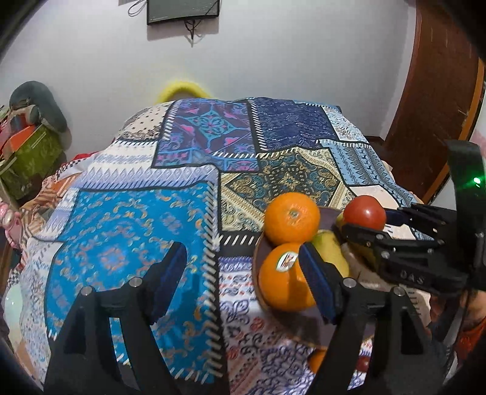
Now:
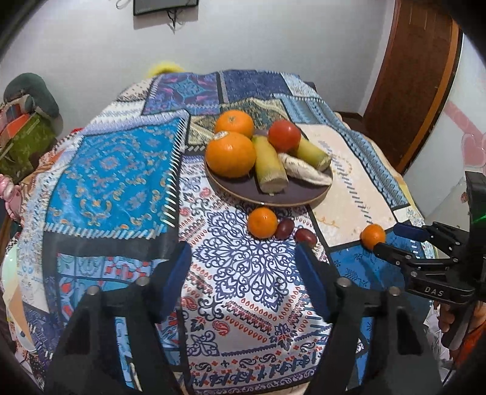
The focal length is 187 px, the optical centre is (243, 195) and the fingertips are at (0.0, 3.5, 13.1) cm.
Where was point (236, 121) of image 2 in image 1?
[300, 218]
